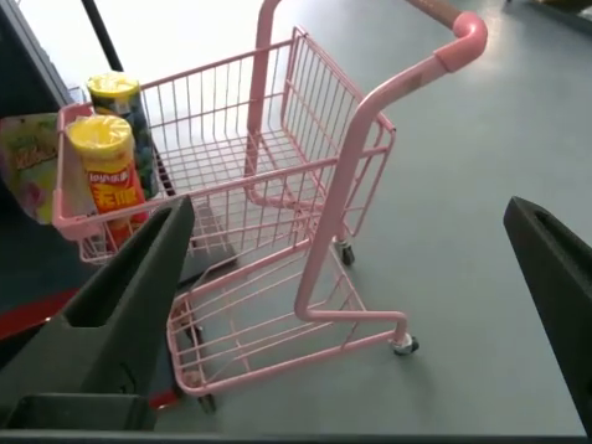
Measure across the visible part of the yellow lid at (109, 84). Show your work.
True span ≈ 6.7 cm
Edges: (87, 84), (138, 84)
Apparent span = 138 - 87 = 51 px
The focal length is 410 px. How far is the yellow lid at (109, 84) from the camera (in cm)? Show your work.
Distance = focal length * true span / apparent span = 410 * 6.7 / 51 = 53.9 cm
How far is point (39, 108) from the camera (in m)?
0.761
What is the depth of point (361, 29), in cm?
271.4
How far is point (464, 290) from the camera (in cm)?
130.8
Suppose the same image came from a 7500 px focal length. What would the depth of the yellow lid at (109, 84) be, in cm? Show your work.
Distance = focal length * true span / apparent span = 7500 * 6.7 / 51 = 985.3 cm
